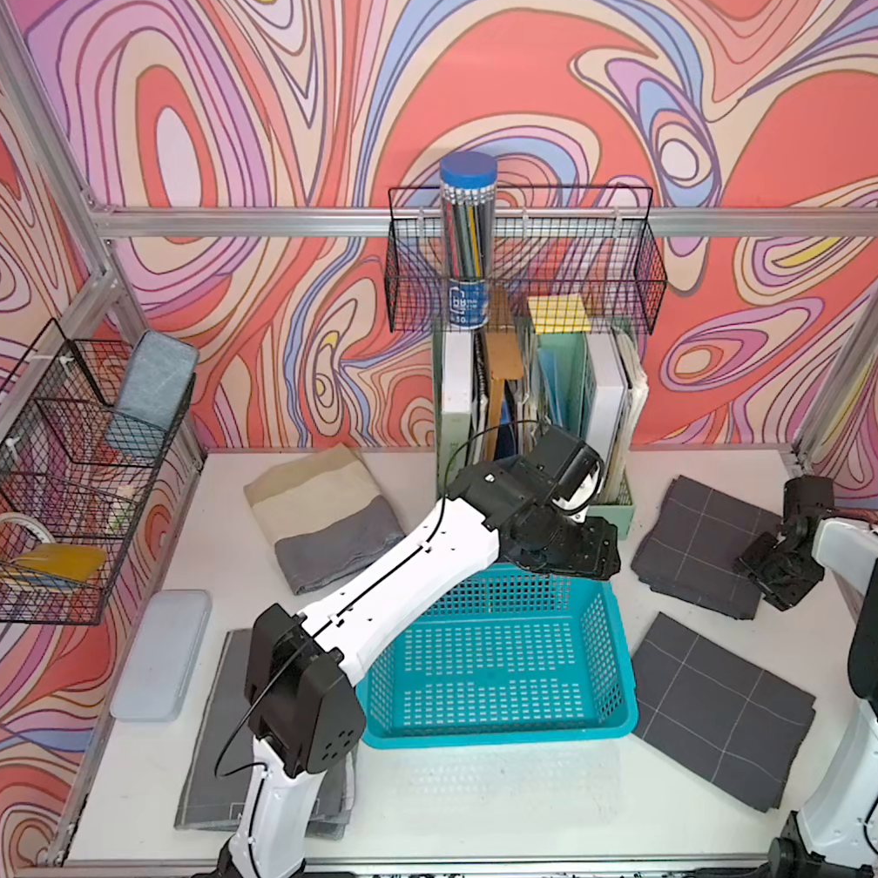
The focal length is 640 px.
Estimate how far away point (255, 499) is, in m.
1.137
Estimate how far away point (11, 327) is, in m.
0.778
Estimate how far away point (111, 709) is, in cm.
88.3
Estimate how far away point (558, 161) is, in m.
0.879
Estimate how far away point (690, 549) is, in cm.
106.1
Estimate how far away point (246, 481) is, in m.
1.173
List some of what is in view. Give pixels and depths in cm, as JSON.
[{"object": "blue lidded pencil tube", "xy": [467, 176], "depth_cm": 73.3}, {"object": "dark grey checked cloth front", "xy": [734, 725], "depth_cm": 88.4}, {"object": "grey blue sponge block", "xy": [159, 373], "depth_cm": 82.2}, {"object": "yellow sticky note block", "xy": [549, 313], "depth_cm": 93.1}]
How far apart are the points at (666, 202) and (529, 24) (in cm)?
29.7
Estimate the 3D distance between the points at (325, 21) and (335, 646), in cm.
73.5
